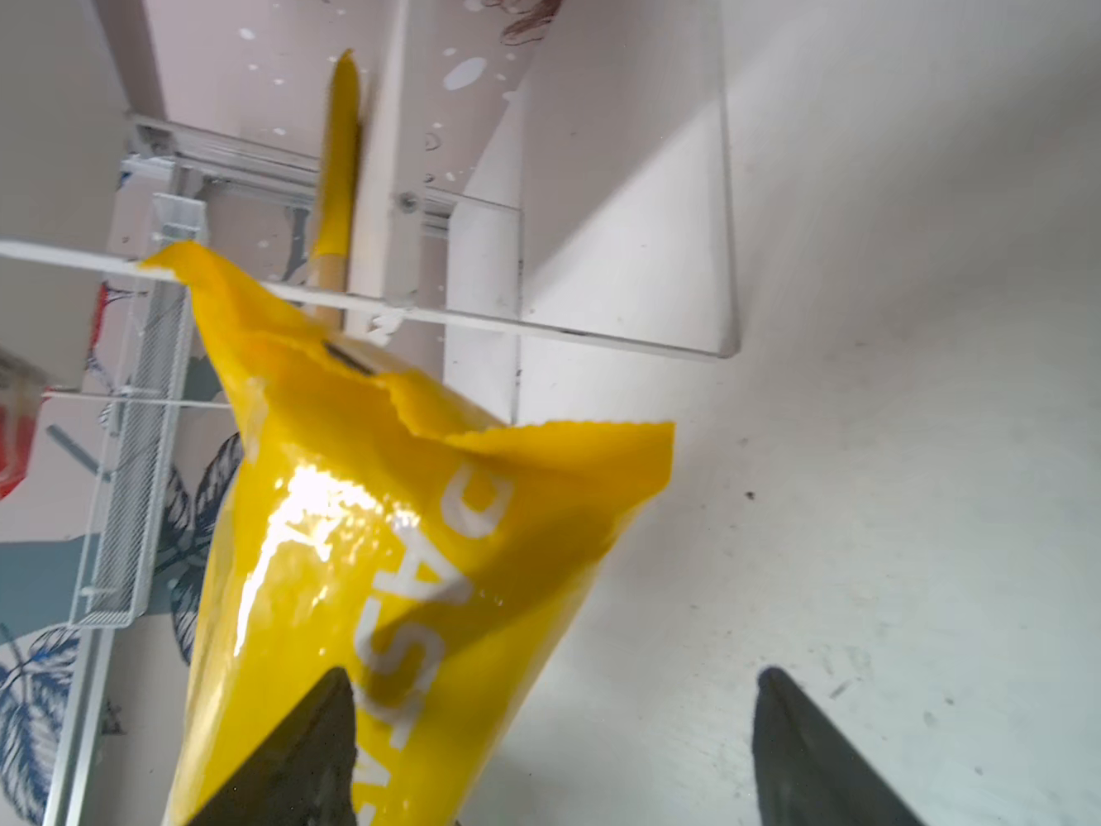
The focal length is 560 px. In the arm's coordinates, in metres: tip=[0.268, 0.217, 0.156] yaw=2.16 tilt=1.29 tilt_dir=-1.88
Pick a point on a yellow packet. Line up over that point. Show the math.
Yellow packet: at (417, 531)
Spot straight below the gripper: (548, 694)
Offset right in the picture ~ 0.008 m (as if seen from straight overhead; perspective puts the point's pixel left of the landing spot)
Offset up in the picture ~ 0.023 m
Picture right, in the arm's axes = (cos(yaw), sin(yaw)) = (cos(2.16), sin(2.16)) = (-0.556, 0.831)
Picture up, in the arm's axes = (-sin(yaw), cos(yaw)) = (-0.831, -0.556)
Move = offset right * picture right + offset up * picture up = 0.008 * (-0.556, 0.831) + 0.023 * (-0.831, -0.556) = (-0.024, -0.006) m
New position = tip + move = (0.268, 0.217) + (-0.024, -0.006) = (0.244, 0.211) m
Distance to move = sqrt((-0.024)**2 + (-0.006)**2) = 0.025 m
Lined up before the move (within 0.02 m)? 0.025 >= 0.02, so no
